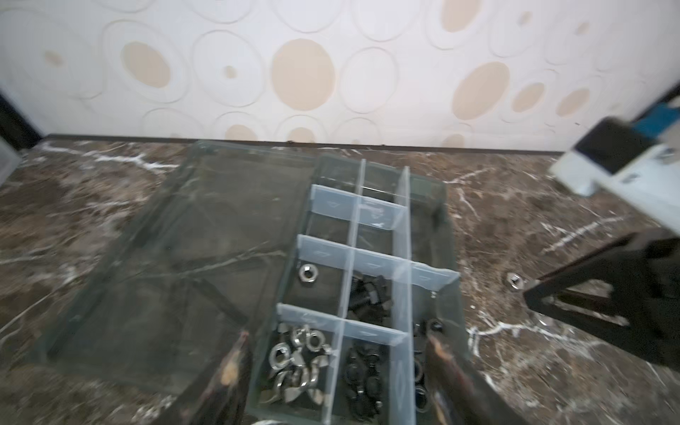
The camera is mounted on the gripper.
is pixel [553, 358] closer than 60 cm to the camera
yes

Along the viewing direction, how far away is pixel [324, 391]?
23.1 cm

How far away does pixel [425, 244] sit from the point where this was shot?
35.5 cm

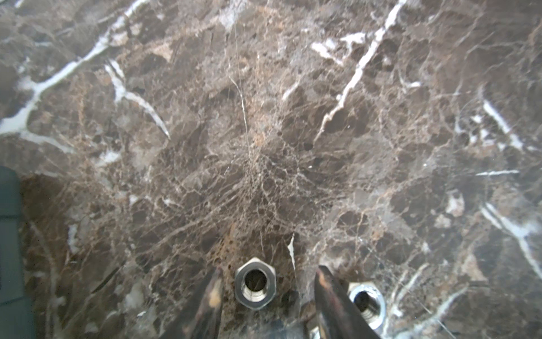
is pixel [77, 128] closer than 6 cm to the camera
no

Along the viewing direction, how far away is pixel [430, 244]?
11.7 cm

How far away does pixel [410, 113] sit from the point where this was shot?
13.6 cm

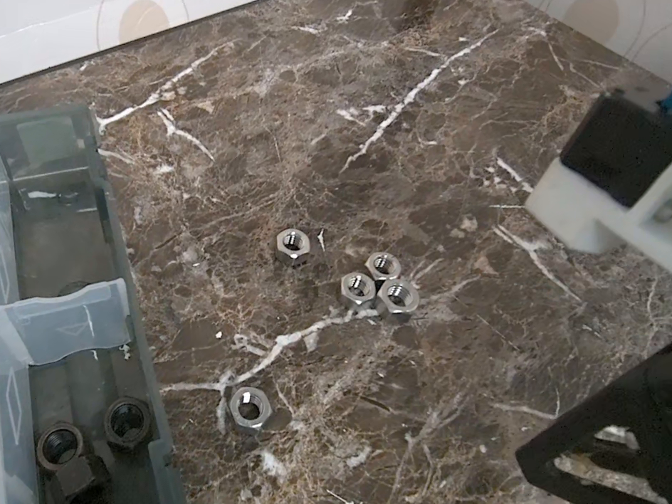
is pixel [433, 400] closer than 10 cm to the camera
no

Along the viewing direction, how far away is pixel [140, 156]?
35.2 cm

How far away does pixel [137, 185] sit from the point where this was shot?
33.4 cm

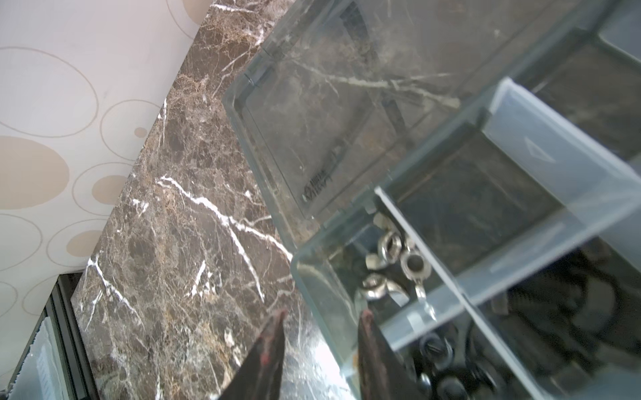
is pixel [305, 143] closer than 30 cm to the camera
yes

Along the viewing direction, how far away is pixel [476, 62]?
15.9 cm

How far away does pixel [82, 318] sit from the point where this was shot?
35.4 cm

